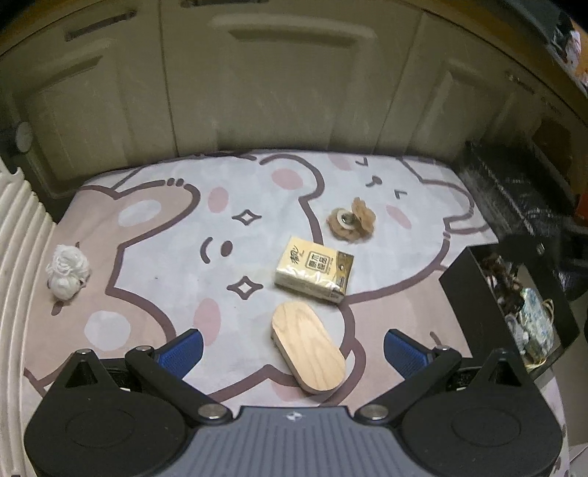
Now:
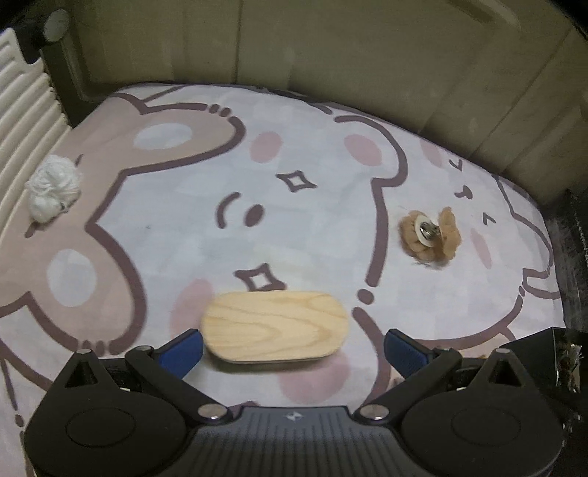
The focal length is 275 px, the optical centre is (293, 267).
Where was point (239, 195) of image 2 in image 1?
[211, 238]
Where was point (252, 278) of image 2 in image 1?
[239, 287]
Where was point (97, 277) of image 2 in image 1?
[130, 322]
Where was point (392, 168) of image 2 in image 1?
[312, 185]
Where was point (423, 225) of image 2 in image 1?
[343, 216]
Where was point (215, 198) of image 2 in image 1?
[196, 246]
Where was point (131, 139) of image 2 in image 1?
[116, 220]
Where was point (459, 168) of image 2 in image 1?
[366, 164]
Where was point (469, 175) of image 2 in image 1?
[375, 166]
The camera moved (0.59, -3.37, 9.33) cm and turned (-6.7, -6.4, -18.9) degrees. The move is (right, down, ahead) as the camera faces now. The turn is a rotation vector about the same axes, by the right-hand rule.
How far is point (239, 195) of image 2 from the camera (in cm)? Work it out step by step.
Same point in image 1: (211, 238)
Lens distortion: small
Corrected for the turn = (211, 238) rotated by (6.7, 6.4, 18.9) degrees = (260, 186)
Parallax in x = 260 - 239 = 21 px
Pixels from centre = 260 - 293 = -33 px
Depth = (focal length · move right - pixels from centre · move ahead) / parallax = (275 · 0.59 - (-33) · 9.33) / 21 = (162.25 - (-307.89)) / 21 = 470.14 / 21 = 22.4 cm
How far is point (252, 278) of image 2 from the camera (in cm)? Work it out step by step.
Same point in image 1: (239, 287)
Lens distortion: small
Corrected for the turn = (239, 287) rotated by (6.7, 6.4, 18.9) degrees = (272, 242)
Parallax in y = 242 - 278 = -36 px
Pixels from centre = 242 - 267 = -25 px
Depth = (focal length · move down - pixels from centre · move ahead) / parallax = (275 · (-3.37) - (-25) · 9.33) / (-36) = (-926.75 - (-233.25)) / (-36) = -693.5 / (-36) = 19.3 cm
